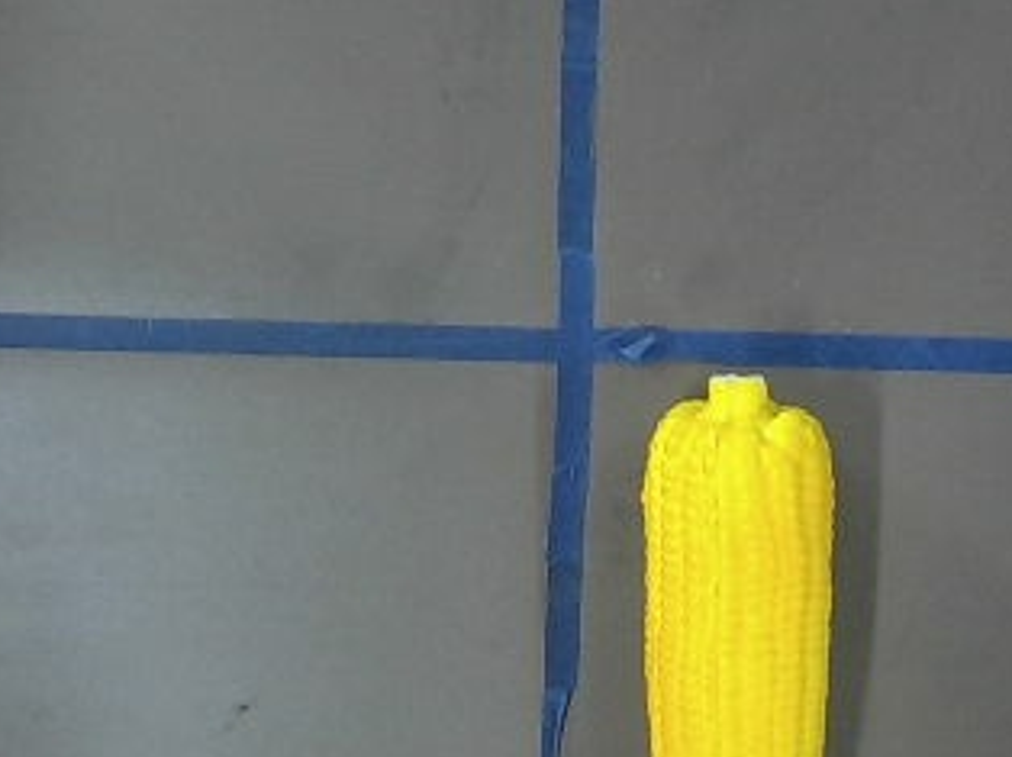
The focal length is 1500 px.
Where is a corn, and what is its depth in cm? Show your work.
Location: (736, 494)
Edges: (649, 703), (823, 703)
Size in pixels = 823 − 649 = 174 px
True size ≈ 4.6 cm
Depth = focal length × true size / size in pixels = 1500 × 4.6 / 174 = 39.7 cm
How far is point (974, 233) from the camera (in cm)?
41.1
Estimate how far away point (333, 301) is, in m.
0.41
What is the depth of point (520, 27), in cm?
40.0
